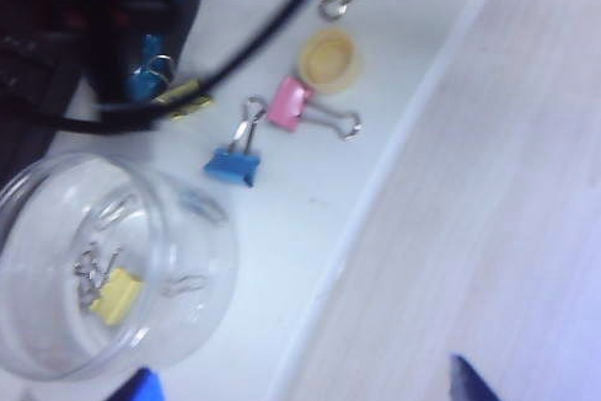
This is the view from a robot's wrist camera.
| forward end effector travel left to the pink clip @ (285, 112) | 201 mm |
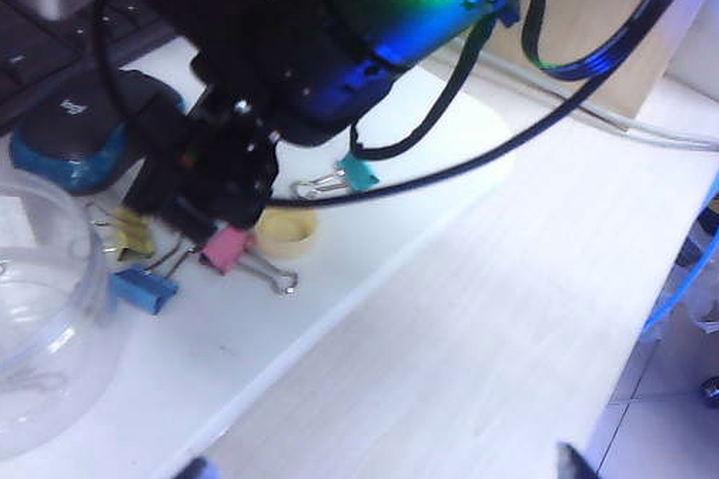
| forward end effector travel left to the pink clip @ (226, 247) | 216 mm |
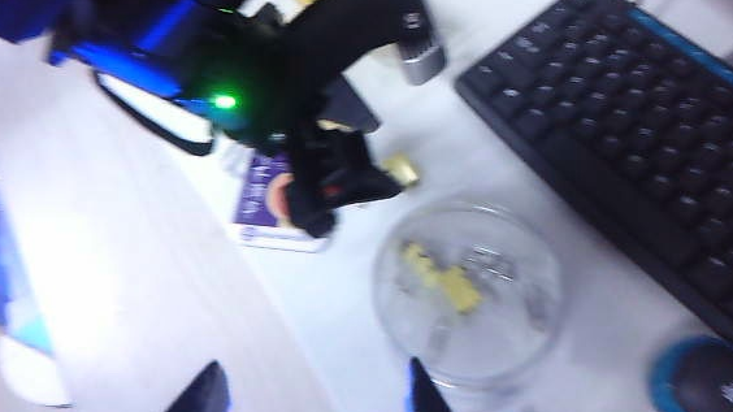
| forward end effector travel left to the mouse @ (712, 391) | 121 mm |
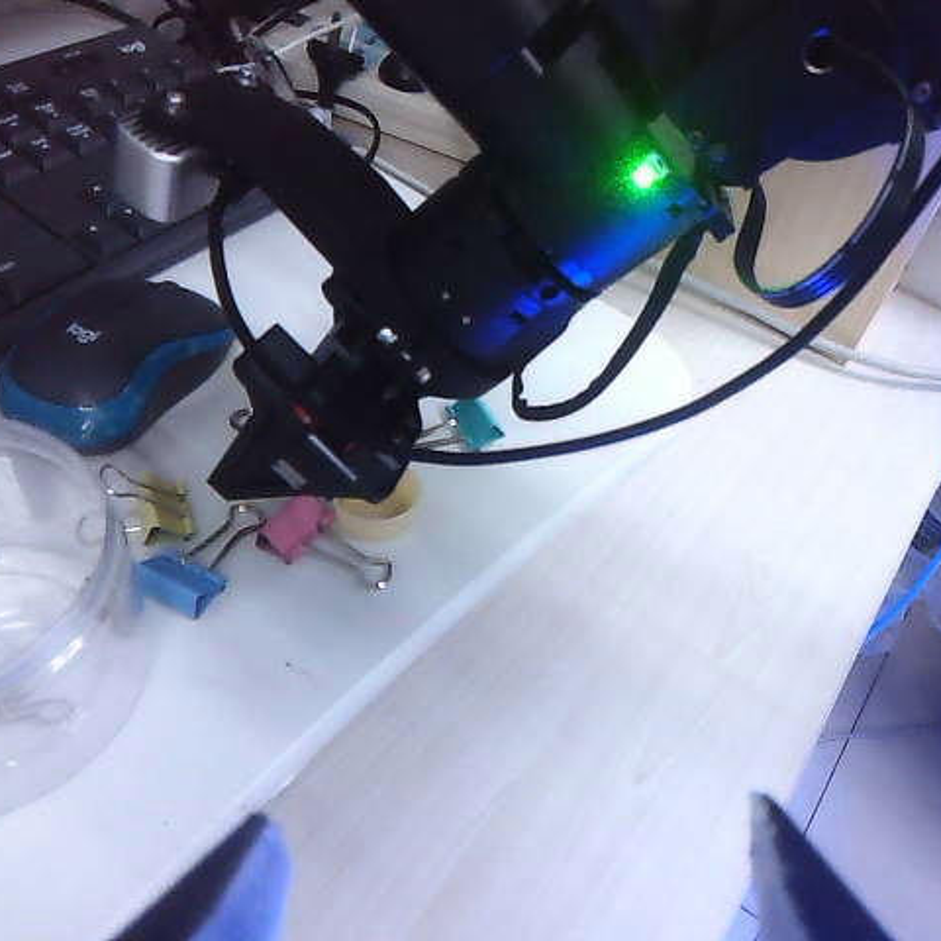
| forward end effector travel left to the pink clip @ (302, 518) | 219 mm |
